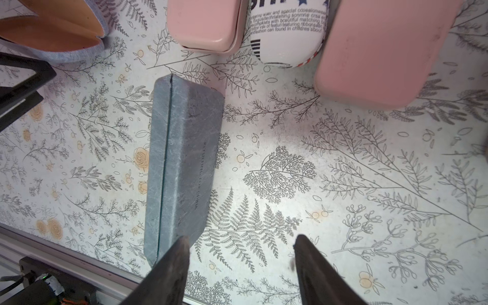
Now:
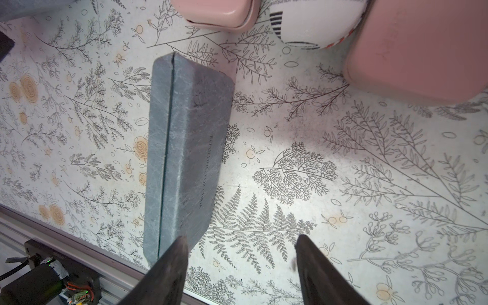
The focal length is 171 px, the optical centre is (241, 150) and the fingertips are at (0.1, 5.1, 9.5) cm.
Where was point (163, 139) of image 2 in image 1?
[162, 145]
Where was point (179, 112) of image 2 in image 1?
[176, 122]
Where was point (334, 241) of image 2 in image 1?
[318, 234]
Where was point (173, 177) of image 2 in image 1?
[171, 178]
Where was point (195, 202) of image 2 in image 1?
[191, 202]
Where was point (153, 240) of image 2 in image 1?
[153, 239]
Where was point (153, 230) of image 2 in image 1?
[153, 229]
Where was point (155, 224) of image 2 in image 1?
[155, 223]
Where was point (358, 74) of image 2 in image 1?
[325, 86]
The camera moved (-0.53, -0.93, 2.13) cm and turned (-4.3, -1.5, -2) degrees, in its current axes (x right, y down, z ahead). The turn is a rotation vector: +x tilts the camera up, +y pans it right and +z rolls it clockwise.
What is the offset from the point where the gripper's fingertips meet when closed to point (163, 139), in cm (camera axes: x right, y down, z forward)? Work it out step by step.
Same point in image 1: (162, 145)
Lens distortion: small
Corrected for the turn = (162, 145) rotated by (4.3, 1.5, 2) degrees = (167, 130)
Disparity in y = 130 − 139 = -9 px, too small to triangulate
Depth ≈ 11.7 cm
Right of the camera = (x − centre x) × depth / focal length = (163 − 241) × 11.7 / 171 = -5.3 cm
Down from the camera = (y − centre y) × depth / focal length = (139 − 150) × 11.7 / 171 = -0.8 cm
From the fingertips = (right, down, depth) − fingertips = (-5.3, -0.8, 11.7) − (0.1, 5.1, 9.5) = (-5.4, -5.9, 2.2) cm
Between the fingers? no
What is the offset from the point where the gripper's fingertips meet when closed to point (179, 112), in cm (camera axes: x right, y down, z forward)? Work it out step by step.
Same point in image 1: (176, 122)
Lens distortion: small
Corrected for the turn = (176, 122) rotated by (4.3, 1.5, 2) degrees = (181, 107)
Disparity in y = 107 − 112 = -5 px, too small to triangulate
Depth ≈ 11.0 cm
Right of the camera = (x − centre x) × depth / focal length = (179 − 241) × 11.0 / 171 = -4.0 cm
Down from the camera = (y − centre y) × depth / focal length = (112 − 150) × 11.0 / 171 = -2.4 cm
From the fingertips = (right, down, depth) − fingertips = (-4.0, -2.4, 11.0) − (0.1, 5.1, 9.5) = (-4.1, -7.5, 1.5) cm
Between the fingers? no
